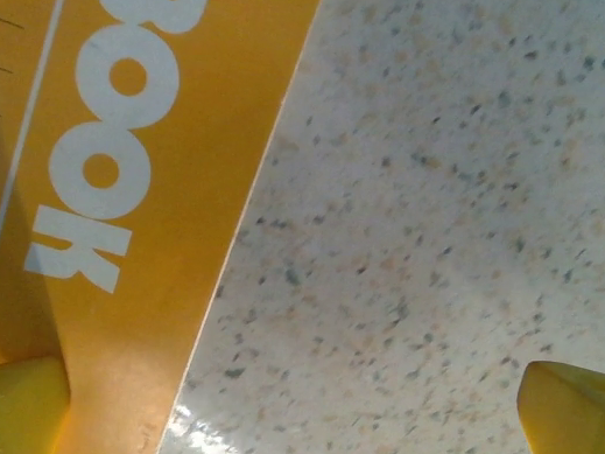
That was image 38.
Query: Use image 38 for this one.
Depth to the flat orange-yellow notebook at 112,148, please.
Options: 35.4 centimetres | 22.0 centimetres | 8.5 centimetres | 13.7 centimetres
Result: 8.5 centimetres
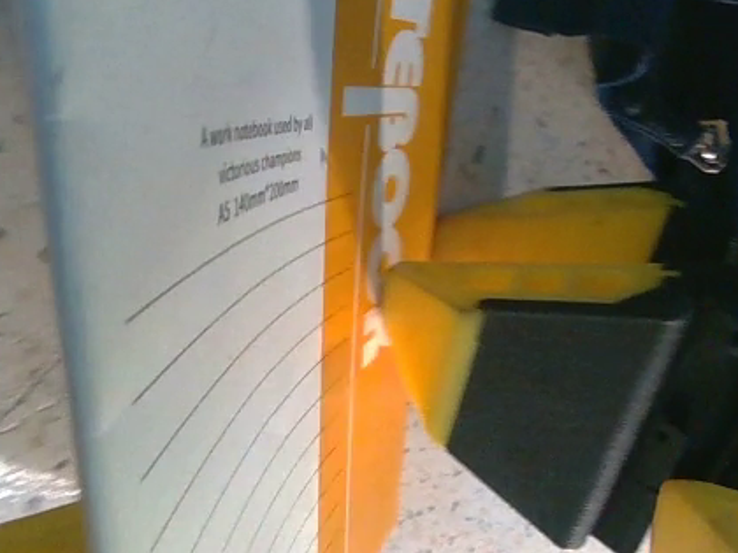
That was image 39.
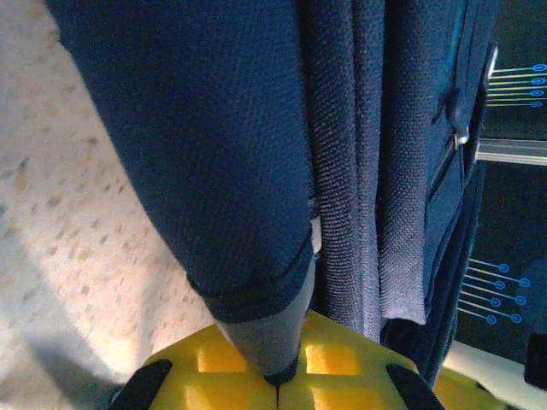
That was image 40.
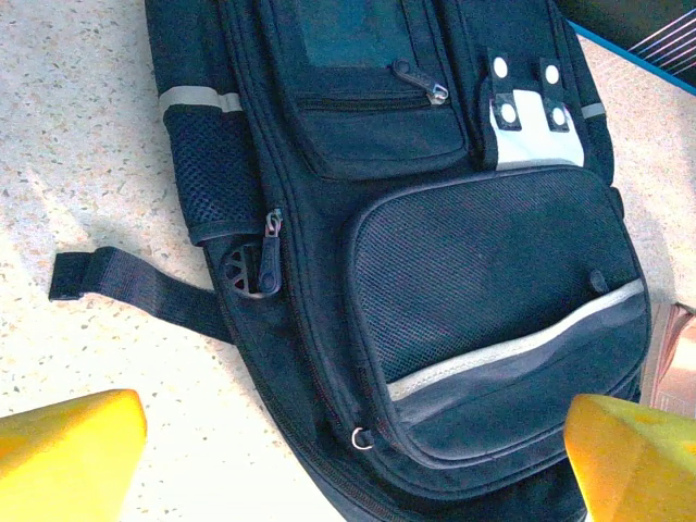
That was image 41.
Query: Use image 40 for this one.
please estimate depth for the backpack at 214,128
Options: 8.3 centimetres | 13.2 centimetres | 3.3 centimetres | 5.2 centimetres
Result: 5.2 centimetres
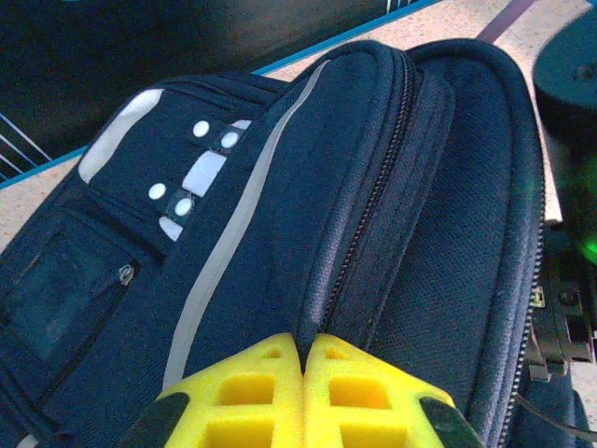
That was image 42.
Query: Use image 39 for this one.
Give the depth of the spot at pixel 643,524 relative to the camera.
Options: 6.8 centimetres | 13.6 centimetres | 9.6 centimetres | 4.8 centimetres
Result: 13.6 centimetres
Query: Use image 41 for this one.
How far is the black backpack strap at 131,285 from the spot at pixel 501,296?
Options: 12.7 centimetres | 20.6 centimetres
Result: 20.6 centimetres
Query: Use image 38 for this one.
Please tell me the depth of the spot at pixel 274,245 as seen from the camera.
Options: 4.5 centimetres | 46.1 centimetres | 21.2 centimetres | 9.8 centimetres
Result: 9.8 centimetres
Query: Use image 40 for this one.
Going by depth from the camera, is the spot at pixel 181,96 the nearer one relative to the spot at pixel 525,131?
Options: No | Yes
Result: Yes
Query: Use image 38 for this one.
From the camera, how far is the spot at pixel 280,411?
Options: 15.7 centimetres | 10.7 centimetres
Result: 10.7 centimetres
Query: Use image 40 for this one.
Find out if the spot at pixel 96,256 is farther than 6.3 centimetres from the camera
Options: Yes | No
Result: Yes
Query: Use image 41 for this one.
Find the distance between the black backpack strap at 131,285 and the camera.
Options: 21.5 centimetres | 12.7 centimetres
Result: 21.5 centimetres
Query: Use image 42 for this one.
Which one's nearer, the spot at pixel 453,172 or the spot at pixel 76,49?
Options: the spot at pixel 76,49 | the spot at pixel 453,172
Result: the spot at pixel 453,172
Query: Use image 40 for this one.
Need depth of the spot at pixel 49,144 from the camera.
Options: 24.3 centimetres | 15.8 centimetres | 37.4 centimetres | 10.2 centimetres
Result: 10.2 centimetres
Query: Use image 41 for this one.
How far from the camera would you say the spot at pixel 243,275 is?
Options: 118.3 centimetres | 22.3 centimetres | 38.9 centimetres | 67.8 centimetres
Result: 22.3 centimetres
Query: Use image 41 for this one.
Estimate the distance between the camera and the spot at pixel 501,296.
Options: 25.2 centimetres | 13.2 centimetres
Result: 25.2 centimetres
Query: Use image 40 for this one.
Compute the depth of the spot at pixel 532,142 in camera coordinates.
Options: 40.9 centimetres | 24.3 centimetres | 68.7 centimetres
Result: 68.7 centimetres
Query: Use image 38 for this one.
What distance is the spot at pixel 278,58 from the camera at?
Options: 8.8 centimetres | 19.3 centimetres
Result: 8.8 centimetres
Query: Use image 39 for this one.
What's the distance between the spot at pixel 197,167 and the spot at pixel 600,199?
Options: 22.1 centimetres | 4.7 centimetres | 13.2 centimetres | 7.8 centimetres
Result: 13.2 centimetres
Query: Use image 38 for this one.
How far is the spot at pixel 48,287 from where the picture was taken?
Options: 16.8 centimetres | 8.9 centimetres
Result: 8.9 centimetres
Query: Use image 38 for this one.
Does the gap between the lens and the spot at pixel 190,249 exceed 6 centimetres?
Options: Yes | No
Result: Yes
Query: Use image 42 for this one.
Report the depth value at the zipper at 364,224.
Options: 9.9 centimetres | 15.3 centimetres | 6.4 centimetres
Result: 9.9 centimetres
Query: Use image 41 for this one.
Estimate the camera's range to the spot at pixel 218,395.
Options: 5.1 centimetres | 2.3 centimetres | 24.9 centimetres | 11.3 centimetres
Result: 24.9 centimetres
